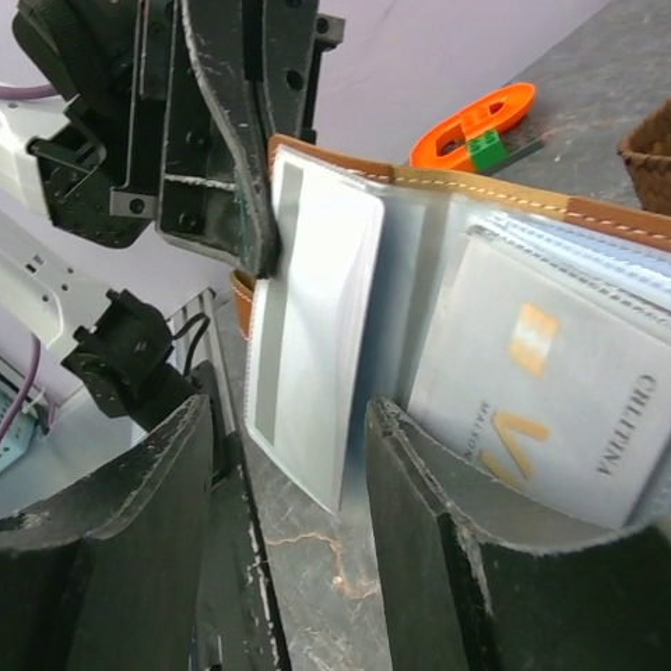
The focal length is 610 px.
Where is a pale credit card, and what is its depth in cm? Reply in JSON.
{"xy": [555, 392], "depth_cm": 10.8}
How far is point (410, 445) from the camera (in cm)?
10.7
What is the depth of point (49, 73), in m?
0.316
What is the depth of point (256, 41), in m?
0.208
